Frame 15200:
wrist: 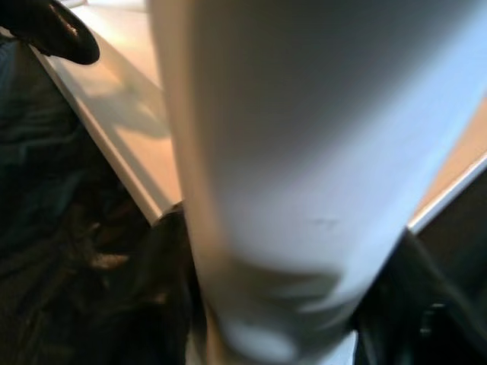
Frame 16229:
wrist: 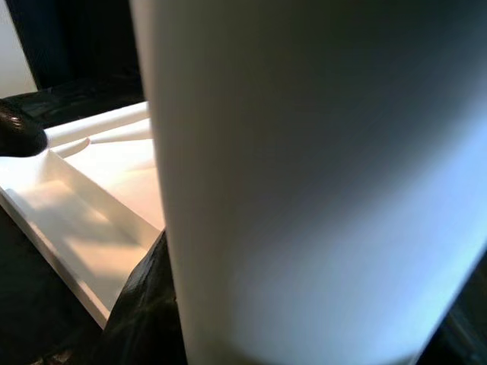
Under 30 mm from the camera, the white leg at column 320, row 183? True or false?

false

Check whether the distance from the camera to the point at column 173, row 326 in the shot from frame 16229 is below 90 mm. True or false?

true

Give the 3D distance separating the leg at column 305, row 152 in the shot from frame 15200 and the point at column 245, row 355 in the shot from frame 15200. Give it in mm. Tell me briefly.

That's roughly 45 mm.

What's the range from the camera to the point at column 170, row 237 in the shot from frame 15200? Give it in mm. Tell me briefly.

Around 64 mm.

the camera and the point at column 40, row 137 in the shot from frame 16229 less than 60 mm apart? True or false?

false

